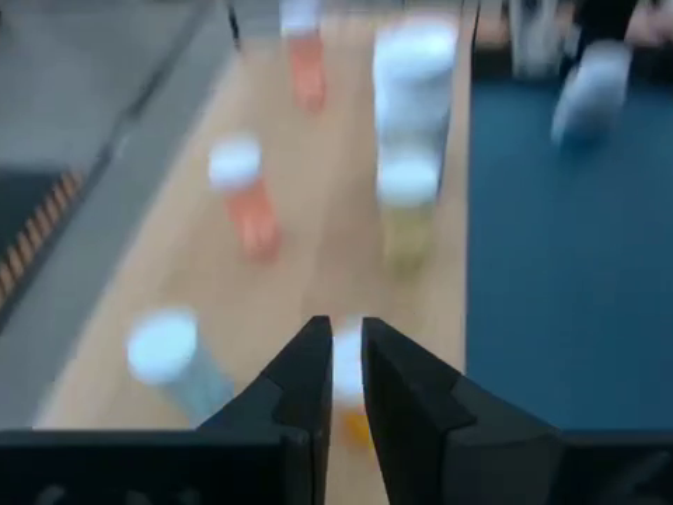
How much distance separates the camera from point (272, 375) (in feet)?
0.242

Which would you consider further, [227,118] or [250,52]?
[250,52]

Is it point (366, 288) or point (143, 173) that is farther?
point (143, 173)

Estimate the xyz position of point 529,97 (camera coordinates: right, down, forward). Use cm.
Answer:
(22.4, -18.1, 54.7)

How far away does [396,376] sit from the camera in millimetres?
76

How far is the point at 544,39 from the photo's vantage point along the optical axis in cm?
57.4

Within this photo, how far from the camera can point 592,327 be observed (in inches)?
14.66

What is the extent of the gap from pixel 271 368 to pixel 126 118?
7.470ft

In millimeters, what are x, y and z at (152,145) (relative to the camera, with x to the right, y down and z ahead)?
(-794, -461, 1899)

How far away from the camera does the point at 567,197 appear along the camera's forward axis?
1.489 feet

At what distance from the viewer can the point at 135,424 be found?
204mm

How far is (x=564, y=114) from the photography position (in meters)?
0.478

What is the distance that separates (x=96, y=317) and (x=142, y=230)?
0.205 ft

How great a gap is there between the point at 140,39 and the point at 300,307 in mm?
2764

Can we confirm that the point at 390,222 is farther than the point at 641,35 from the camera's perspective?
No

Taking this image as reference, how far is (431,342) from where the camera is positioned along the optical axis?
0.715ft

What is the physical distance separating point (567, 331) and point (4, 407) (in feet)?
4.936
